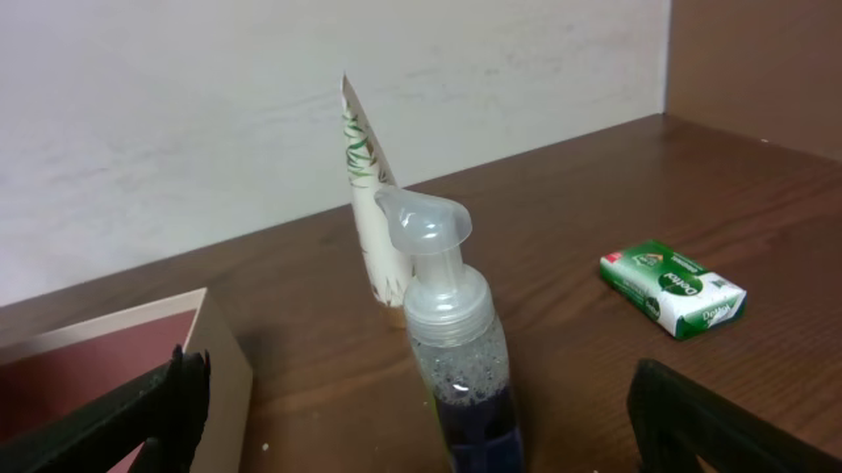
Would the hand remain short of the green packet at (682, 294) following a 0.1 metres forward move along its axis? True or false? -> true
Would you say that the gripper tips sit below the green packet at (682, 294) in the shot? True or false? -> true
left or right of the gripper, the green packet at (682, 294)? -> right
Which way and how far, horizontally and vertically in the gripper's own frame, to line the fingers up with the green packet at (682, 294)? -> right 0.186 metres / down 0.092 metres
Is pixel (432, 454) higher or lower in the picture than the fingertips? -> lower
